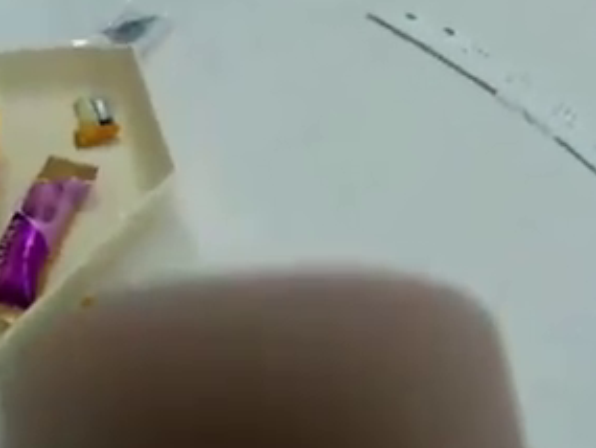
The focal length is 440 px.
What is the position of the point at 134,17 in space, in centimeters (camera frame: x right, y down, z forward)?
(-13.2, -17.1, 32.0)

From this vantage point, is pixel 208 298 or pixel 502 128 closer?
pixel 208 298

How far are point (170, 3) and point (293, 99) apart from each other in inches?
6.70

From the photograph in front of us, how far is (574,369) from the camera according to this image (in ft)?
0.56

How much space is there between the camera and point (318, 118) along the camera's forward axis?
0.25 m

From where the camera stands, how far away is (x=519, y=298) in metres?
0.19

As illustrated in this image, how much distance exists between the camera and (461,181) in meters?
0.23

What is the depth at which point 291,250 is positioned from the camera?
0.653ft

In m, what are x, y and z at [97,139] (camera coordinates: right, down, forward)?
(-0.109, -0.047, 0.221)

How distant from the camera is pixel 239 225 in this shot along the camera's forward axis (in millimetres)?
206

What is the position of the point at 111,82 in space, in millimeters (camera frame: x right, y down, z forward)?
(-109, -85, 237)

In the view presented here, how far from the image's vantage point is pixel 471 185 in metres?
0.23

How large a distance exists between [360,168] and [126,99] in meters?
0.14

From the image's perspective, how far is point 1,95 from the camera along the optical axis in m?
0.24

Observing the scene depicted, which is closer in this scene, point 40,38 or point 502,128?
point 502,128

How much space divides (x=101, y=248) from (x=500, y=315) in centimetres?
17.6

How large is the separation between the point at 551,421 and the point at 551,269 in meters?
0.08

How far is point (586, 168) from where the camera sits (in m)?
0.25

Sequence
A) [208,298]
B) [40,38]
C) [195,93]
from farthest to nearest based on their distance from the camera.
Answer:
[40,38], [195,93], [208,298]

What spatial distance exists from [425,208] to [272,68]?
0.452 feet

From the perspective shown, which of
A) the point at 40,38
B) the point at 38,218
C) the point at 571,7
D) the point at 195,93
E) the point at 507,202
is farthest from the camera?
the point at 571,7

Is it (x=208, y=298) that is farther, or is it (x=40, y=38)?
(x=40, y=38)

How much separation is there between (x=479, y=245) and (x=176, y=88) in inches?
7.84
